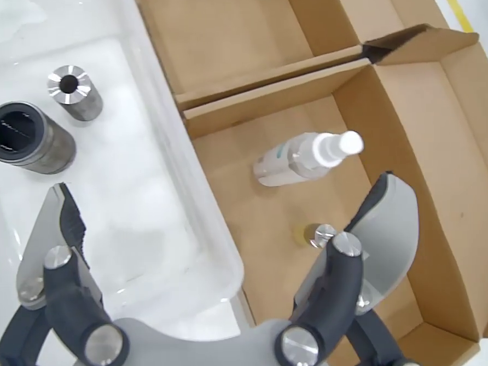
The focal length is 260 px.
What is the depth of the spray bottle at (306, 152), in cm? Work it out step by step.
Actual size ~ 3.9 cm
Edge pixels: (299, 134), (317, 179)
Size in pixels = sqrt((317 - 299)**2 + (179 - 134)**2) = 48 px
Distance = focal length * actual size / size in pixels = 260 * 3.9 / 48 = 21.1 cm
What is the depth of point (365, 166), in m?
0.321
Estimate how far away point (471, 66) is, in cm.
34.9
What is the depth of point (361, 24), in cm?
28.8
